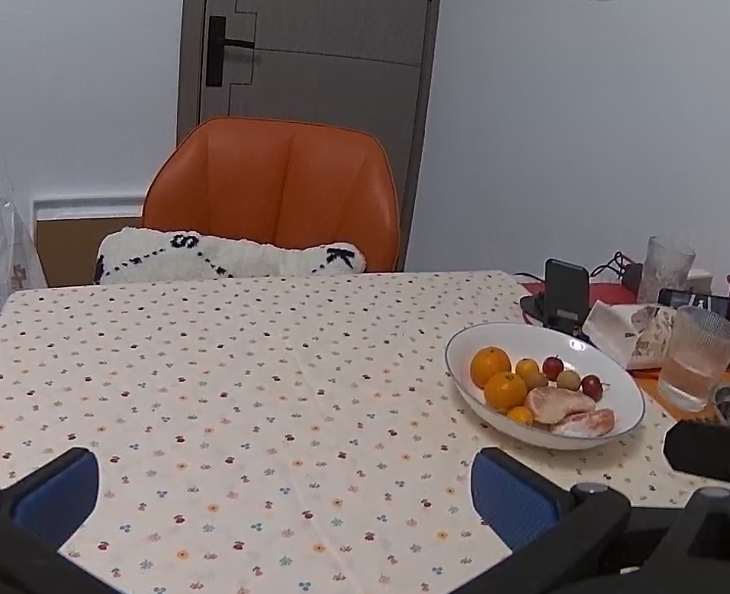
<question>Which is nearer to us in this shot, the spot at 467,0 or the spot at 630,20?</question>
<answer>I'd say the spot at 630,20.</answer>
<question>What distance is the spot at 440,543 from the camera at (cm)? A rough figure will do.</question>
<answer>36 cm from the camera.</answer>
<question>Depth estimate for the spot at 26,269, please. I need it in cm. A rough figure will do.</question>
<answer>Estimated at 152 cm.</answer>
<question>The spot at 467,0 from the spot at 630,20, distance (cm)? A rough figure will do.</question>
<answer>Just about 73 cm.</answer>
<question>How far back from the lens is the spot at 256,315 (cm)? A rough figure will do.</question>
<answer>Somewhere near 64 cm.</answer>
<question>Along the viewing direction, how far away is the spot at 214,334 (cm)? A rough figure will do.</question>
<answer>I'd say 58 cm.</answer>
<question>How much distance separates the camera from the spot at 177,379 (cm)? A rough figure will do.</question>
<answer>That's 50 cm.</answer>
